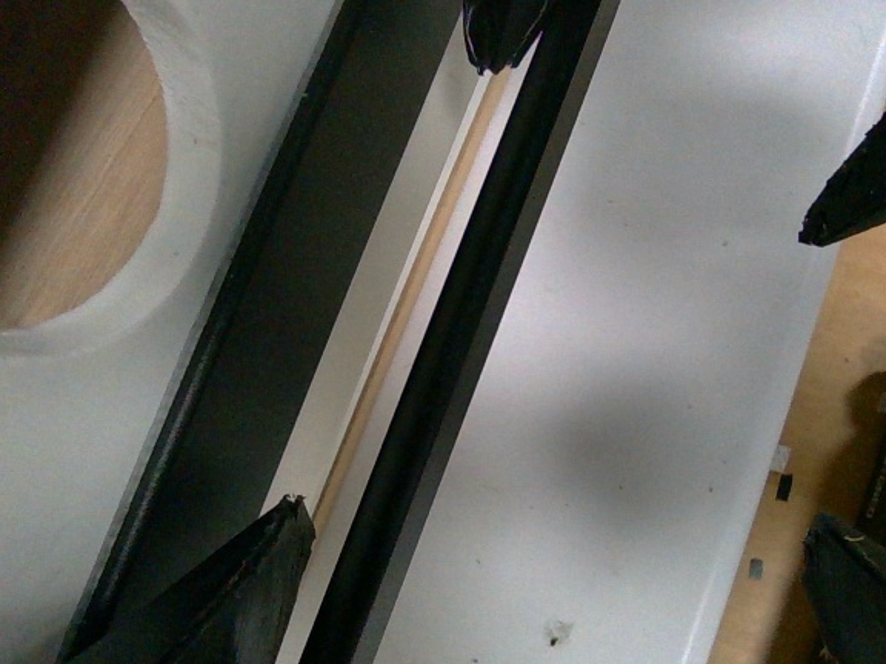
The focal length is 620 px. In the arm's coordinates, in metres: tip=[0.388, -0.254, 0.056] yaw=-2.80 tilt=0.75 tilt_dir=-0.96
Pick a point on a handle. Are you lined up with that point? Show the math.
Handle: pixel (463, 340)
Spot straight below the gripper: (596, 505)
Error right in the image ≈ -0.010 m
Error up in the image ≈ 0.025 m
Image right, in the arm's axes = (cos(yaw), sin(yaw)) = (cos(-2.80), sin(-2.80)) = (-0.942, -0.335)
Image up, in the arm's axes = (-sin(yaw), cos(yaw)) = (0.335, -0.942)
Move = error right × image right + error up × image up = -0.010 × (-0.942, -0.335) + 0.025 × (0.335, -0.942) = (0.018, -0.020) m
Target = tip + move = (0.388, -0.254) + (0.018, -0.020) = (0.406, -0.274) m
Length of the move = √(0.018² + (-0.020)²) = 0.027 m
Lined up (within 0.02 m)? 0.027 ≥ 0.02, so no
